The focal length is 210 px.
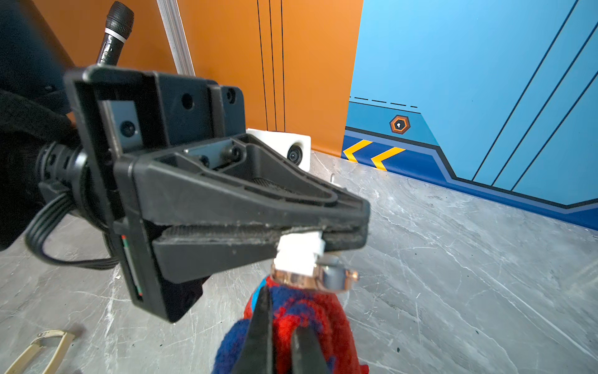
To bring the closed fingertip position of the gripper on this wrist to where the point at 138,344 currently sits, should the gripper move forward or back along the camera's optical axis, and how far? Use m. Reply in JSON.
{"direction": "forward", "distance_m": 0.176}

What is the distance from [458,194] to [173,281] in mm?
591

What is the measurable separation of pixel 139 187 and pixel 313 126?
609 millimetres

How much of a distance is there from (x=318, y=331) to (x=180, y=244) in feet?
0.183

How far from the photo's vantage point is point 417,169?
0.550 metres

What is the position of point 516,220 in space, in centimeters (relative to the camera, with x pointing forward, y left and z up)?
(42.4, -45.5, -7.2)

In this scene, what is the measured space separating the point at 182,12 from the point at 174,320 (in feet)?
2.849

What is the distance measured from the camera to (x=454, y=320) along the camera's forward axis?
289 mm

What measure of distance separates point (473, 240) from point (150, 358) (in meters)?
0.538

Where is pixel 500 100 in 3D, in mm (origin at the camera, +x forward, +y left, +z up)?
(408, -406, 150)

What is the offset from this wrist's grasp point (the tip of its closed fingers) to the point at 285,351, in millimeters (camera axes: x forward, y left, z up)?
(-33, 3, 4)

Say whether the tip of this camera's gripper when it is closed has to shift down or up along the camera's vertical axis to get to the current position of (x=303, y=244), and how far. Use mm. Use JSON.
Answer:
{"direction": "up", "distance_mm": 31}

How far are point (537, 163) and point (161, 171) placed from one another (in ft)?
2.144

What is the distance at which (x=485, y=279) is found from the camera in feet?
1.088

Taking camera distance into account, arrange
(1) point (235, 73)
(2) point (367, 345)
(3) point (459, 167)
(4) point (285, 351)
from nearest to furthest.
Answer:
(4) point (285, 351)
(2) point (367, 345)
(3) point (459, 167)
(1) point (235, 73)

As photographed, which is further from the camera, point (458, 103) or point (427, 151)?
point (427, 151)

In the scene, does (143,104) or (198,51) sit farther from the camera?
(198,51)

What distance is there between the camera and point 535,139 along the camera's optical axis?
1.353ft

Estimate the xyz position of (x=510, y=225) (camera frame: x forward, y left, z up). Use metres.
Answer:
(0.415, -0.432, -0.079)

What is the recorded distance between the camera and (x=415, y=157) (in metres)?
0.539

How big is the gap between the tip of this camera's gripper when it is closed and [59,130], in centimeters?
14.3

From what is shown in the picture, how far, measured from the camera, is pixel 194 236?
0.079 metres

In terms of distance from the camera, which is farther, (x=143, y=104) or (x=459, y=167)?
(x=459, y=167)

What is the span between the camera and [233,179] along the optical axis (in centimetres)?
7.7

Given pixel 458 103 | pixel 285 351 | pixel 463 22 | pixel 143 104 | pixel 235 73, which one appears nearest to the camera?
pixel 285 351

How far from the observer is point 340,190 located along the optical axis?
89mm

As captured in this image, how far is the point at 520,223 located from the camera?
0.419 metres
